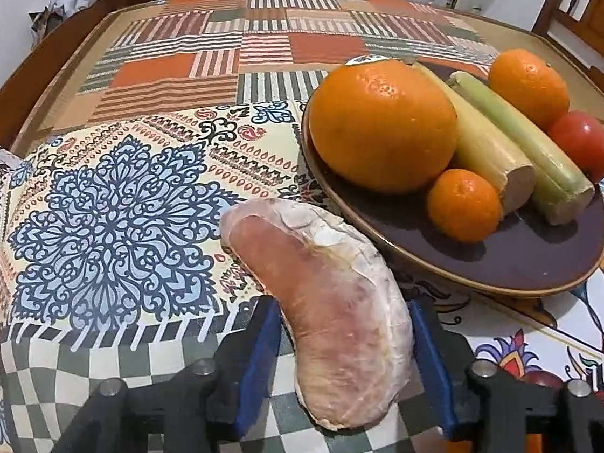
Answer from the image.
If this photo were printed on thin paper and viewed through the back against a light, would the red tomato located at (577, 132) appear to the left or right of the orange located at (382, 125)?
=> left
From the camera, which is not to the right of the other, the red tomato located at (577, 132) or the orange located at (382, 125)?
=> the orange
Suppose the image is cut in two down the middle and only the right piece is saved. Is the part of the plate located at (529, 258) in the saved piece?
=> yes
